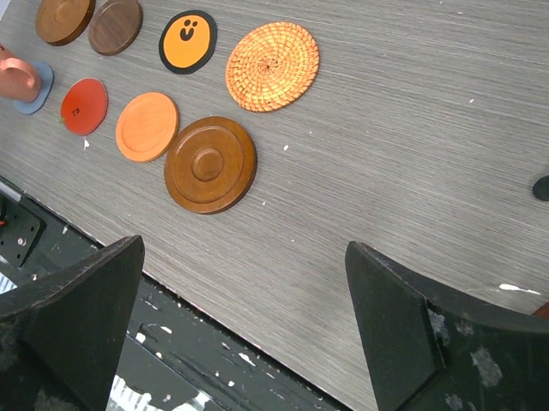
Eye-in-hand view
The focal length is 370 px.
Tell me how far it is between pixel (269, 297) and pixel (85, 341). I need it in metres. approximately 0.272 m
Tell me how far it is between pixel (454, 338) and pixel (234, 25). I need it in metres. approximately 0.446 m
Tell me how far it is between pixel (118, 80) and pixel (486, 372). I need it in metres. approximately 0.521 m
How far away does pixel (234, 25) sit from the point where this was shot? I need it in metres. approximately 0.440 m
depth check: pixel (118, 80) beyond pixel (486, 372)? yes
